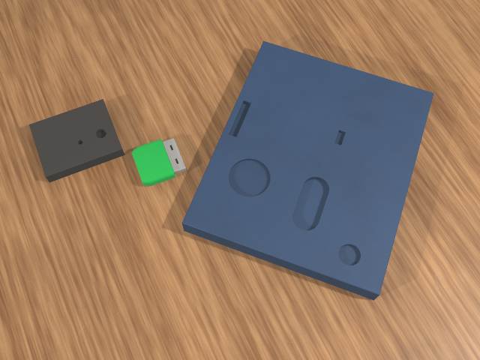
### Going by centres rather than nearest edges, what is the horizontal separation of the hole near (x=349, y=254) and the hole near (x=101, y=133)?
~0.232 m

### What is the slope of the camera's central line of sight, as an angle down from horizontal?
~65 deg

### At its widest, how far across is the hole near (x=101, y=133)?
~0.009 m

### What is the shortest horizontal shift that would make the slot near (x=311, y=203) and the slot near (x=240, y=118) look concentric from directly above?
~0.097 m

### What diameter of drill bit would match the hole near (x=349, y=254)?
~0.017 m

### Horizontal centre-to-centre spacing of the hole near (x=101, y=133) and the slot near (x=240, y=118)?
~0.121 m

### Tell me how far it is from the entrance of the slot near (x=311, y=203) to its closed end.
~0.005 m

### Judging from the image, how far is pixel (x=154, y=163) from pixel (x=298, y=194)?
~0.124 m

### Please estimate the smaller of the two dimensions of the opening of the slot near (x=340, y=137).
~0.006 m

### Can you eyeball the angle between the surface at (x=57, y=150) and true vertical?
~90 deg

